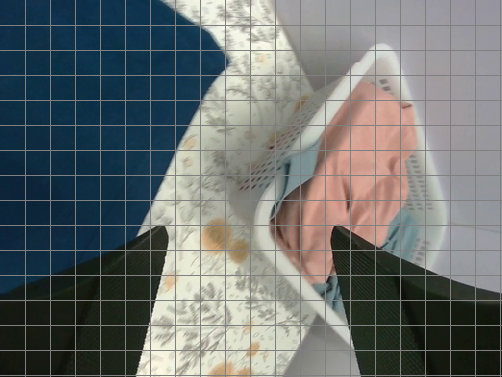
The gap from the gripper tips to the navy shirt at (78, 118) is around 0.185 m.
